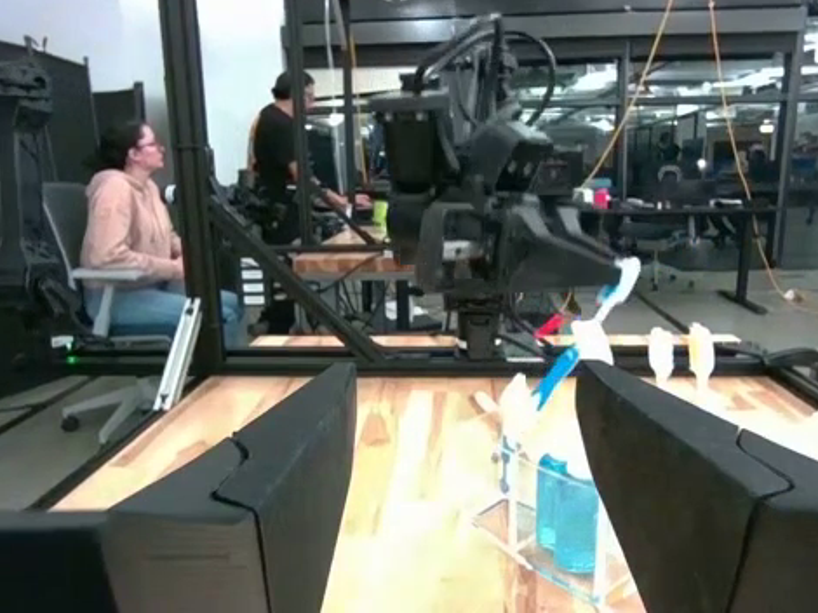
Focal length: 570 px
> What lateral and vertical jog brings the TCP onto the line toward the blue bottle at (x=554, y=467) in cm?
Right 7.8 cm / down 18.9 cm.
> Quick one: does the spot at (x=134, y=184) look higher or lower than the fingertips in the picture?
Higher.
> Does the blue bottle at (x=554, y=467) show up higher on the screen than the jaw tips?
No.
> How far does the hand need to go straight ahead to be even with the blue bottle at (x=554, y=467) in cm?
22.6 cm.
